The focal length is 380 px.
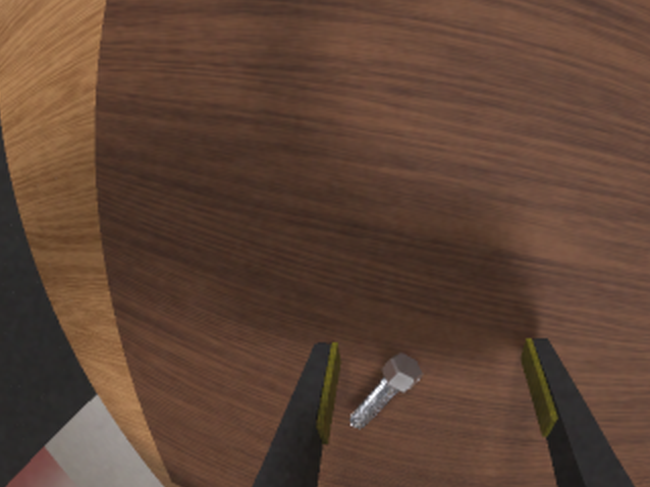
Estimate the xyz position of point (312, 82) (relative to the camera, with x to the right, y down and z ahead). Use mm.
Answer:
(-5, -50, 112)

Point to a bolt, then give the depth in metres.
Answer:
[396,377], 0.131 metres

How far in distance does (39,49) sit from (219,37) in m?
0.132

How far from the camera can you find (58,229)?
0.625 ft

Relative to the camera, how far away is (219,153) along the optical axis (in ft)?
0.435

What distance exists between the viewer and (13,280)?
1.321ft

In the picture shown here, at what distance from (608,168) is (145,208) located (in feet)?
0.581

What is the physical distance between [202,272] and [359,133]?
0.290 ft

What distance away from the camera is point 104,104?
143 mm

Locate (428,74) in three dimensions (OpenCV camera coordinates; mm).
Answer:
(29, -49, 100)

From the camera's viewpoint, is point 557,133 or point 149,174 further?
point 149,174

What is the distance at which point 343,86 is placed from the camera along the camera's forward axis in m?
0.110

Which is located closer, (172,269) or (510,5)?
(510,5)

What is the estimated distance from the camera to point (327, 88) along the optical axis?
0.112m

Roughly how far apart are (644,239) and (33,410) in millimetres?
651

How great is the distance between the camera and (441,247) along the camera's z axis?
120 mm

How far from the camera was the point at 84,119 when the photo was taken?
0.504 feet
